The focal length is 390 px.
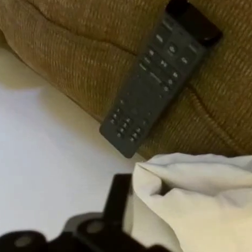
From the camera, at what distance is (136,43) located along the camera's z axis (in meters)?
0.346

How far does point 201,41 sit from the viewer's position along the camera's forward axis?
0.280 meters

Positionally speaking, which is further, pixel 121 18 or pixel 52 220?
pixel 52 220

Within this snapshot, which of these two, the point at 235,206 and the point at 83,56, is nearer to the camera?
the point at 235,206

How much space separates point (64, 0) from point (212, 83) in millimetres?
160

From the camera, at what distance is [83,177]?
0.511m

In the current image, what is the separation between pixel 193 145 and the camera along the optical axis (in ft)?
1.128

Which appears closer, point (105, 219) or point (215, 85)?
point (105, 219)

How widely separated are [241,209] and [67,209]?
0.881ft

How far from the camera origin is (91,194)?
0.497m

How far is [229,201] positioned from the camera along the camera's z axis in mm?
263

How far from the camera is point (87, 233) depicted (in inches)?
4.40

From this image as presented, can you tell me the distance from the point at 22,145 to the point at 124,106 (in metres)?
0.210

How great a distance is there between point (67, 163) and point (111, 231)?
1.357 feet

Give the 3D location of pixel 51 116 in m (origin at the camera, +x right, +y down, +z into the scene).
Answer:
(-0.103, -0.013, 0.566)

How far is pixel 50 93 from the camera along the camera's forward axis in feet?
1.942

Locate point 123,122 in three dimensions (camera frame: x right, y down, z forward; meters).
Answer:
(-0.002, -0.003, 0.381)
